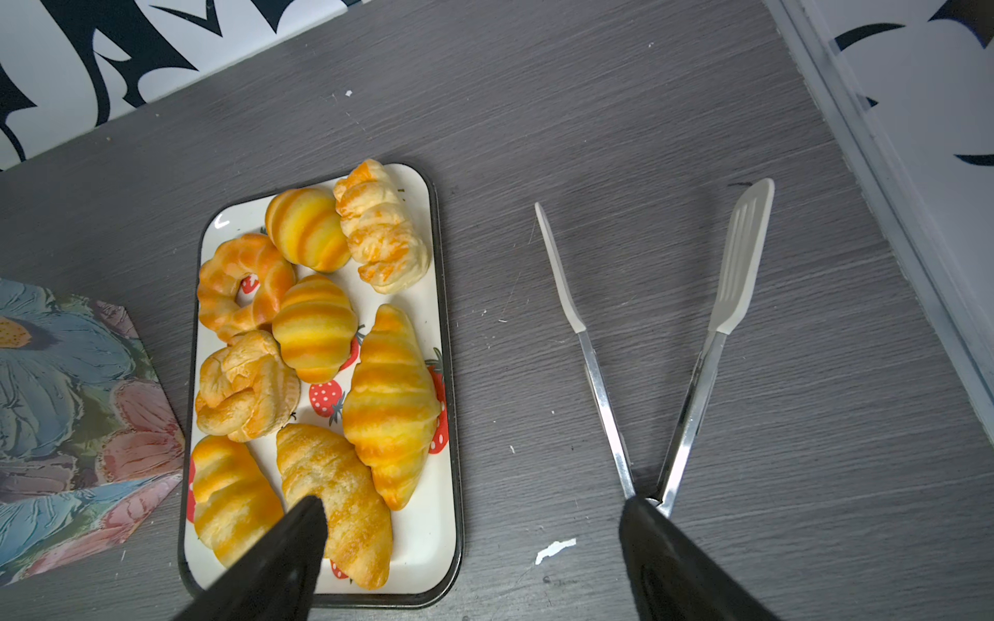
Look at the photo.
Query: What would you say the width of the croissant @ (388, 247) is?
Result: 5.5 cm
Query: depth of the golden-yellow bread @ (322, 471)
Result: 27.0 cm
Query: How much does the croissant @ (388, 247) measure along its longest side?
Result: 10.8 cm
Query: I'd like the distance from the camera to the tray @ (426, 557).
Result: 27.4 cm
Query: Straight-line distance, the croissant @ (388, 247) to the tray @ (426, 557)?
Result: 23.2 cm
